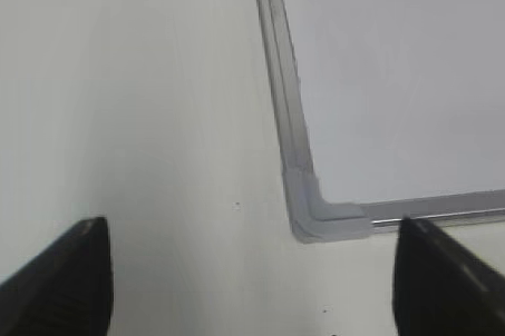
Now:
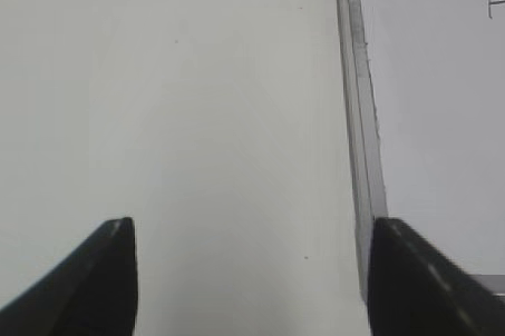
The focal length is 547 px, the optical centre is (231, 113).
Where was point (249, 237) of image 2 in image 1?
[179, 193]
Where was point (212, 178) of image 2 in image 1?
[136, 137]
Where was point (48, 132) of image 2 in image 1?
out of view
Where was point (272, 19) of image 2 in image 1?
out of view
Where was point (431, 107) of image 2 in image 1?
[346, 40]
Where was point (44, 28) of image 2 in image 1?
out of view
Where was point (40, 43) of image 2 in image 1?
out of view
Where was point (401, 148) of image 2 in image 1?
[320, 86]
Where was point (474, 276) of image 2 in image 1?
[392, 204]
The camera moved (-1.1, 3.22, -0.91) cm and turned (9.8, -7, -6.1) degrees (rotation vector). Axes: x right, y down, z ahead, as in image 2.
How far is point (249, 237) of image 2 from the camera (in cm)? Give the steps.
Same point in image 1: (179, 193)
Lens distortion: small
Corrected for the turn = (179, 193) rotated by (-9.8, 7, 6.1) degrees = (232, 289)
Disparity in y = 289 - 237 = 52 px
Pixels from centre = 289 - 113 = 176 px
Depth = (focal length × move down - pixels from centre × move ahead) / disparity = (547 × 3.22 - 176 × (-0.91)) / 52 = (1761.34 - (-160.16)) / 52 = 1921.5 / 52 = 37.0 cm
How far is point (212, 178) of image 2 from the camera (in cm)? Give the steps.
Same point in image 1: (136, 137)
Lens distortion: small
Corrected for the turn = (136, 137) rotated by (-9.8, 7, 6.1) degrees = (195, 224)
Disparity in y = 224 - 178 = 46 px
Pixels from centre = 224 - 113 = 111 px
Depth = (focal length × move down - pixels from centre × move ahead) / disparity = (547 × 3.22 - 111 × (-0.91)) / 46 = (1761.34 - (-101.01)) / 46 = 1862.35 / 46 = 40.5 cm
